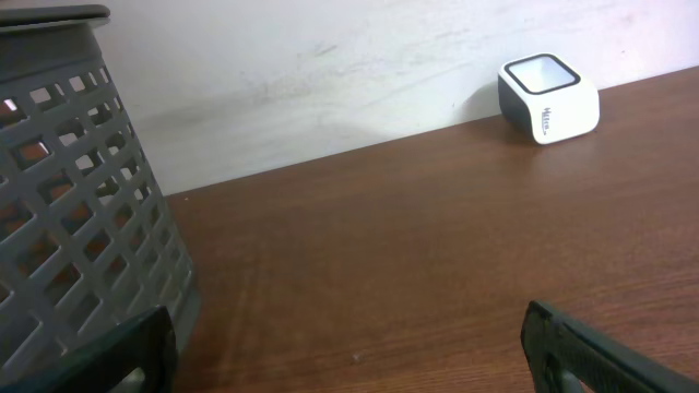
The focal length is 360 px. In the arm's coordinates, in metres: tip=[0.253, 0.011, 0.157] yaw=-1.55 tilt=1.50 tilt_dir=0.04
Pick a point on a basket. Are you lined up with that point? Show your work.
Basket: pixel (75, 187)
Spot straight below the gripper: below the picture
Error right in the picture: about -0.179 m
Error up in the picture: about 0.133 m
Picture right, in the arm's axes = (cos(yaw), sin(yaw)) = (cos(-1.55), sin(-1.55)) = (0.021, -1.000)
Picture up, in the arm's axes = (-sin(yaw), cos(yaw)) = (1.000, 0.021)
Move = error right * picture right + error up * picture up = -0.179 * (0.021, -1.000) + 0.133 * (1.000, 0.021) = (0.129, 0.182) m
New position = tip + move = (0.253, 0.011) + (0.129, 0.182) = (0.382, 0.193) m
Distance to move = sqrt(0.129^2 + 0.182^2) = 0.223 m
Lined up (within 0.02 m)? 0.223 >= 0.02, so no
